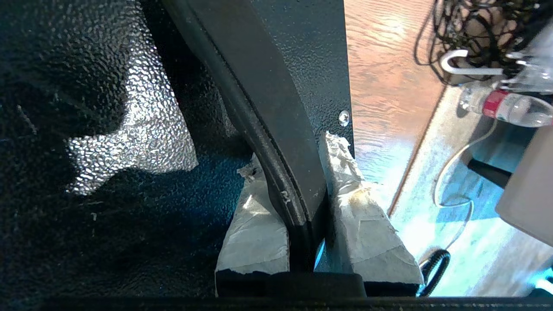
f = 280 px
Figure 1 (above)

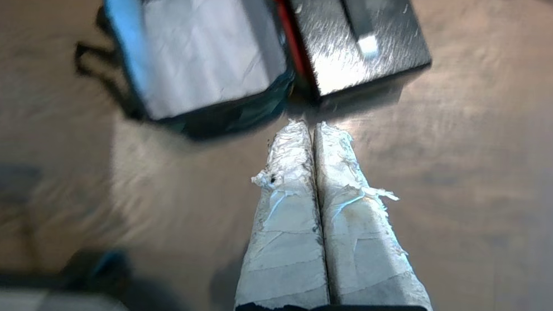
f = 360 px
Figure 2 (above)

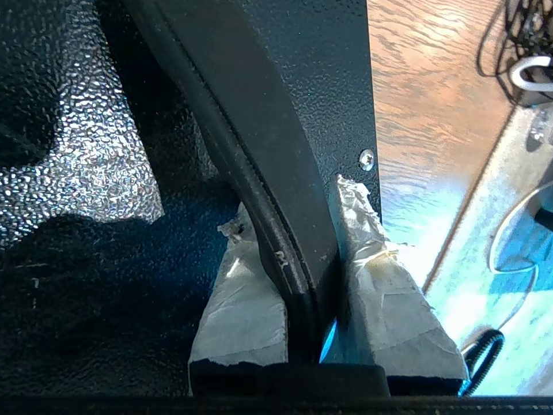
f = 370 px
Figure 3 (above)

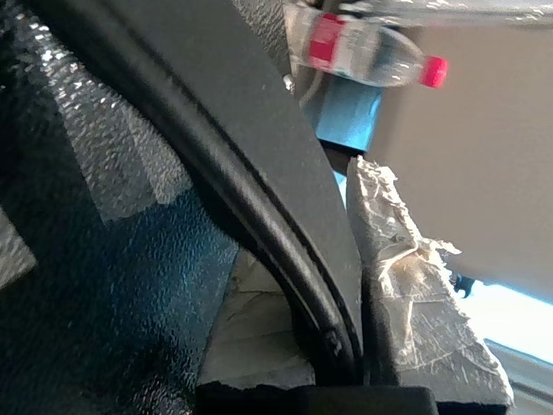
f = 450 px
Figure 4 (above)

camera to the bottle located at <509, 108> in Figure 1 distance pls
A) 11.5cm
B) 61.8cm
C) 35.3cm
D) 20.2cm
B)
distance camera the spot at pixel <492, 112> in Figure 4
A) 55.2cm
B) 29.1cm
A)
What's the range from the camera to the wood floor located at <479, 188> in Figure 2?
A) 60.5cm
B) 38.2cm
A)
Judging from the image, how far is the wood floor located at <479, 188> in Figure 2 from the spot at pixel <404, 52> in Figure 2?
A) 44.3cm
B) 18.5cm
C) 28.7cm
C)
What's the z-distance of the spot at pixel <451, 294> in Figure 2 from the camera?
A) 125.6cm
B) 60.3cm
B)
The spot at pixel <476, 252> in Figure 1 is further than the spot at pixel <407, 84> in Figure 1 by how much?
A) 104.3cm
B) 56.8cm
B)
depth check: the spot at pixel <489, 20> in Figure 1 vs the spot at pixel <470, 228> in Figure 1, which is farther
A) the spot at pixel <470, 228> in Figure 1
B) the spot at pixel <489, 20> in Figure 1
A)
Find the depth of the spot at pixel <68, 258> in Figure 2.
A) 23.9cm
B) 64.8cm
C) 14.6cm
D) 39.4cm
B)
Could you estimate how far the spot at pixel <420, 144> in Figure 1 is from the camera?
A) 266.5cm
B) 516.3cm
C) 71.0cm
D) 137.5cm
C)
